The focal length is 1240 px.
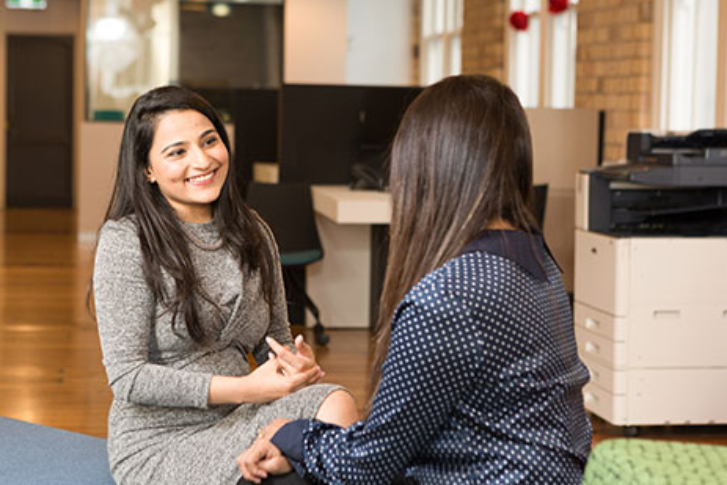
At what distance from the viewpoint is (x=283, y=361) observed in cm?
239

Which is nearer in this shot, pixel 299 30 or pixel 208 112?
pixel 208 112

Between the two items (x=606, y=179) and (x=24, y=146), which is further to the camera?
(x=24, y=146)

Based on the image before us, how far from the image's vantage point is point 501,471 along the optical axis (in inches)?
73.6

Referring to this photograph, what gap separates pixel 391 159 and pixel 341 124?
18.7 feet

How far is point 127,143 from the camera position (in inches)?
103

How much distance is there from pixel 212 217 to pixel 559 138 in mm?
5070

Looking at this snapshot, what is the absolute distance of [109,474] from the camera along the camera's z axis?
2687mm

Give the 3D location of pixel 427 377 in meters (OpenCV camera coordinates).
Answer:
(0.09, 0.20, 1.81)

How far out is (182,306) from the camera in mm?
2506

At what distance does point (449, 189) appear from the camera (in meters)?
1.90

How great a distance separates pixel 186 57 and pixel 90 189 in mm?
1629

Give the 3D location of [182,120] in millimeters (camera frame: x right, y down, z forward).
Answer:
(-383, -260, 2616)

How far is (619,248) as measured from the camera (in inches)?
191

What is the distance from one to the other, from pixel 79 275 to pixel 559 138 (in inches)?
157

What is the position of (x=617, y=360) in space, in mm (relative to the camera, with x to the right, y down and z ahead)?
(993, 460, 4856)

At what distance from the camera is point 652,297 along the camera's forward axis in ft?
16.0

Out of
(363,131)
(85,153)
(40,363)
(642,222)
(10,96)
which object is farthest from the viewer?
(10,96)

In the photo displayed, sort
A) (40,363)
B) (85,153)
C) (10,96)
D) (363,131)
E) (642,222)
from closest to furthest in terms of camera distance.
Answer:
1. (642,222)
2. (40,363)
3. (363,131)
4. (85,153)
5. (10,96)

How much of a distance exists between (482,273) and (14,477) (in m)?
1.32

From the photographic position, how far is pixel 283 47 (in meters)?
12.5

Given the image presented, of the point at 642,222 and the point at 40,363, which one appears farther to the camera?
the point at 40,363

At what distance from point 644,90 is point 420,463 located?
19.4ft
